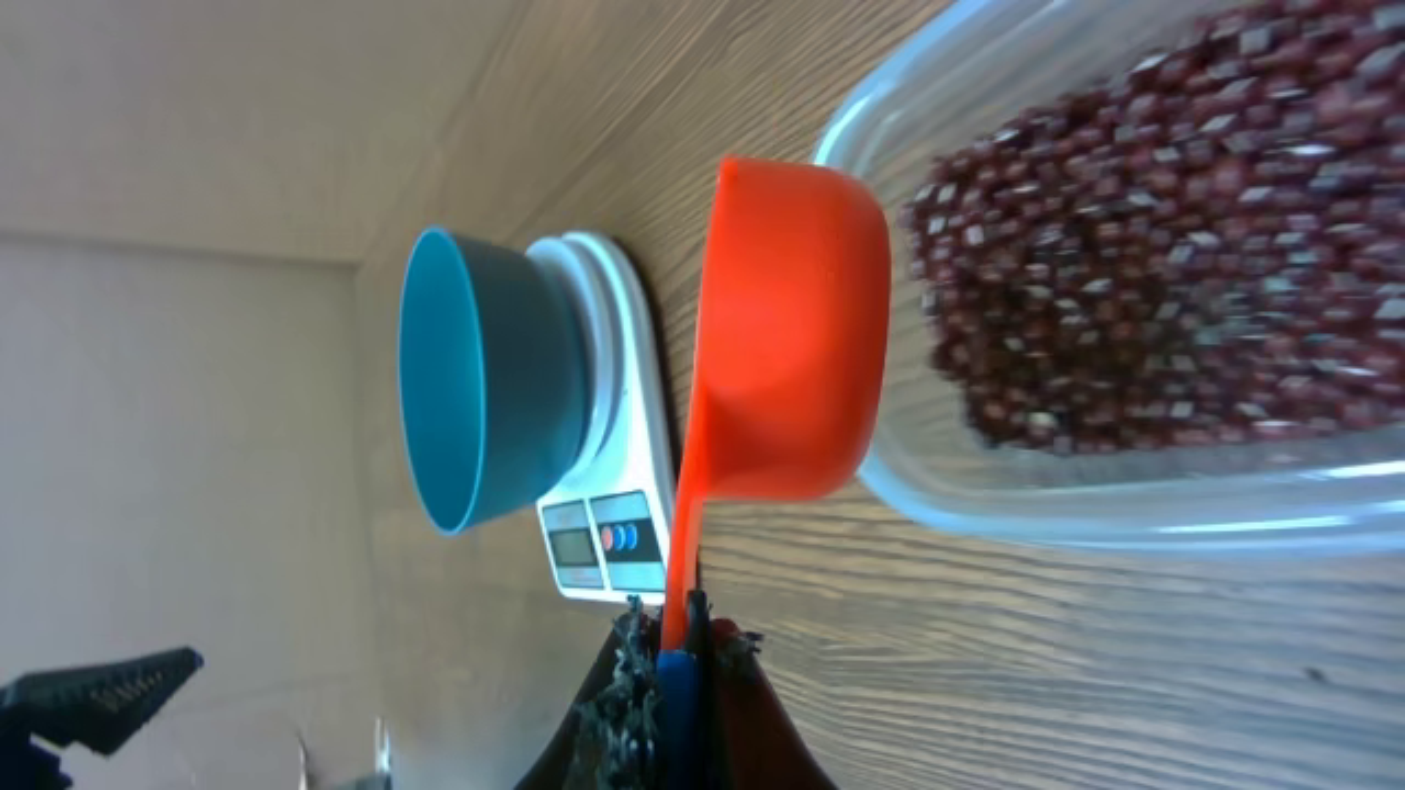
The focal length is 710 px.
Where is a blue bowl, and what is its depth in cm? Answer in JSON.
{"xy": [495, 396], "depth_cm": 32.4}
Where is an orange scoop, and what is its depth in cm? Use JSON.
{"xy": [793, 303], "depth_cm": 10.5}
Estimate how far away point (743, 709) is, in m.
0.067
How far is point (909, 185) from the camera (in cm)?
19.7
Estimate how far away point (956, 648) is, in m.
0.246
